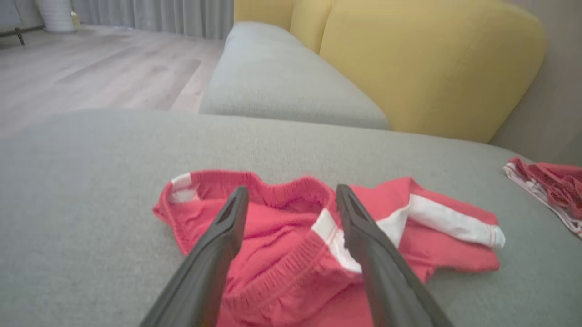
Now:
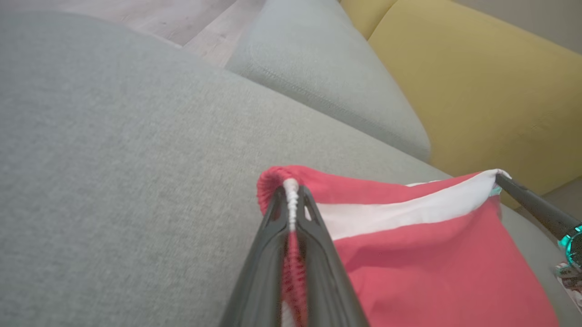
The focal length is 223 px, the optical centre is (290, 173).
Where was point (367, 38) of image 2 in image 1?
[317, 51]
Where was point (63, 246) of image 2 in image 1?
[108, 212]
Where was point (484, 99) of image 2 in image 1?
[412, 63]
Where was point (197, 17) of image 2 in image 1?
[172, 86]
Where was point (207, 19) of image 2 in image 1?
[181, 85]
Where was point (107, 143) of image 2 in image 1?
[120, 167]
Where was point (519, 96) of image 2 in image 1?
[435, 50]
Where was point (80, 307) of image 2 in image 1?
[121, 232]
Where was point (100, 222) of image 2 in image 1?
[124, 199]
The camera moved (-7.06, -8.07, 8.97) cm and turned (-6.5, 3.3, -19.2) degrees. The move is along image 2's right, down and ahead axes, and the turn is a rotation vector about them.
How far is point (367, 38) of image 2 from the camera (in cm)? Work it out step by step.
In image 1: (317, 51)
Lens distortion: small
Corrected for the turn = (317, 51) rotated by (6.5, -3.3, 19.2) degrees = (351, 33)
Parallax in x = 351 − 367 = -16 px
Pixels from centre = 351 − 290 = 61 px
Depth = (focal length × move right − pixels from centre × move ahead) ÷ parallax = (223 × (-7.06) − 61 × 8.97) ÷ (-16) = (-1574.38 − 547.17) ÷ (-16) = -2121.55 ÷ (-16) = 132.6 cm
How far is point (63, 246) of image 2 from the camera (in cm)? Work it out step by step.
In image 1: (108, 212)
Lens distortion: too large to triangulate
Depth ≈ 10.1 cm
